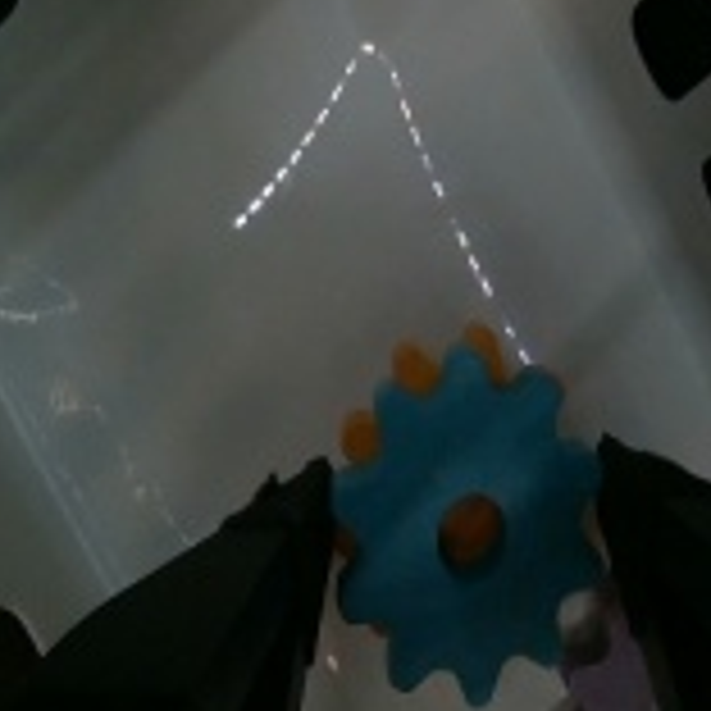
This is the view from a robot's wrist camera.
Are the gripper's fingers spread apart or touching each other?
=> Spread apart, around a blue gear
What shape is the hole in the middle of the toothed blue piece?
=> Round
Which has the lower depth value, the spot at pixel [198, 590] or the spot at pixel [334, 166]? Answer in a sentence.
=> The spot at pixel [198, 590] is closer to the camera.
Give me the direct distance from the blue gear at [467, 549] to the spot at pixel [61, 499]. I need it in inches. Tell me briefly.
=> 3.9 in or so.
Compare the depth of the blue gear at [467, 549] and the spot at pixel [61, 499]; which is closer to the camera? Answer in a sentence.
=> The closer one is the blue gear at [467, 549].
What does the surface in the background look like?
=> Smooth, plain and greyish
